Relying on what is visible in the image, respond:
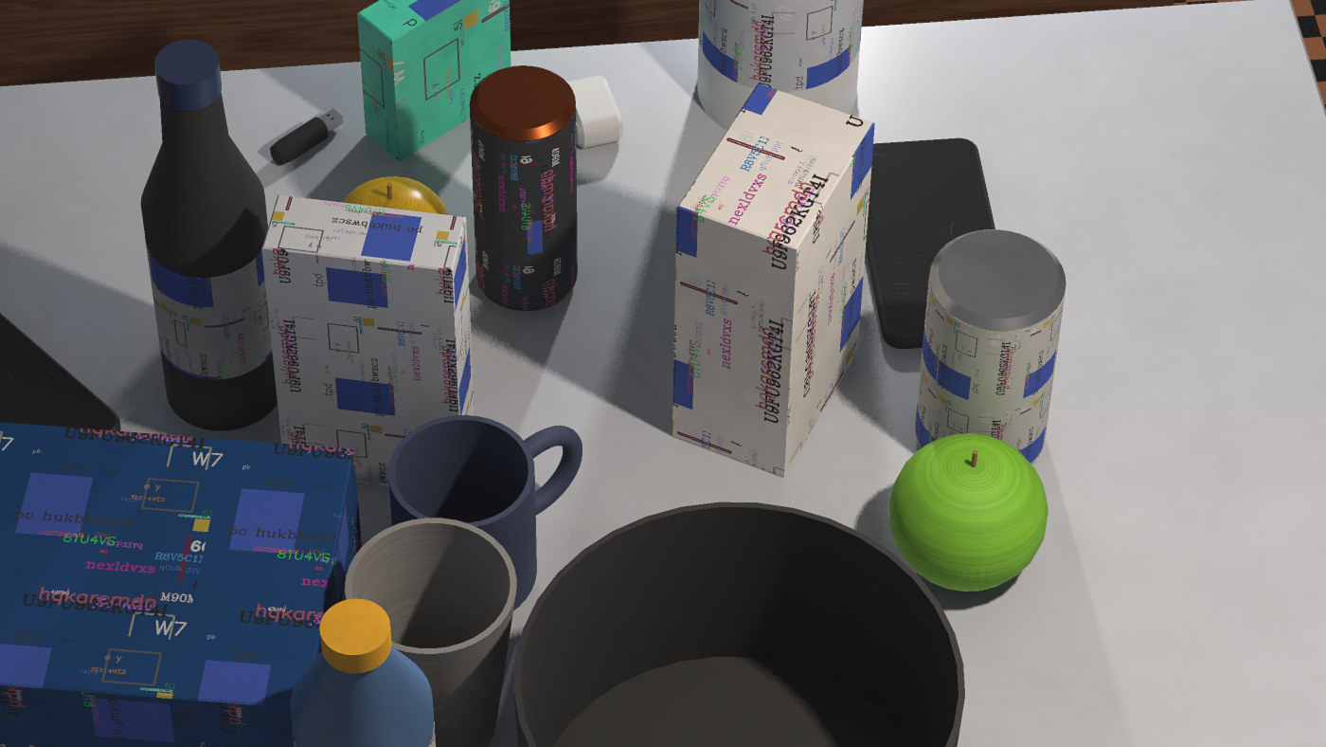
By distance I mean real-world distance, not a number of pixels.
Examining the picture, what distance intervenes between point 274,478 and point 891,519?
0.300 metres

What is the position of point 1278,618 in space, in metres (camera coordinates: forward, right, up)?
(1.839, 0.300, -0.119)

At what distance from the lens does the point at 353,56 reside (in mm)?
2426

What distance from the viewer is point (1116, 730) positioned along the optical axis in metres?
1.794

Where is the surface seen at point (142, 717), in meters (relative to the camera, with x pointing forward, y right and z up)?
(1.698, -0.234, -0.155)

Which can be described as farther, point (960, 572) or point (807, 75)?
point (807, 75)

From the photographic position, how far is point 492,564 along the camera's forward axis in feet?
5.695

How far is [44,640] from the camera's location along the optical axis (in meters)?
1.705

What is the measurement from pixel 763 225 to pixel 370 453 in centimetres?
24.1

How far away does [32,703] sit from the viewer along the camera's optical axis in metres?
1.698

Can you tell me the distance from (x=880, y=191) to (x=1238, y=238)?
0.192m

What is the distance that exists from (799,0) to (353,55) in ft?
1.746

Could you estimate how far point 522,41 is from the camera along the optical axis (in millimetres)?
2432

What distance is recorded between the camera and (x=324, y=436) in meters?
1.867

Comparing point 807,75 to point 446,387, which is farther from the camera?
point 807,75

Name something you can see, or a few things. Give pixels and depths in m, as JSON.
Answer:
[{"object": "box", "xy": [426, 65], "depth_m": 2.000}]

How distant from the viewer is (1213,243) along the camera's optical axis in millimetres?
2002
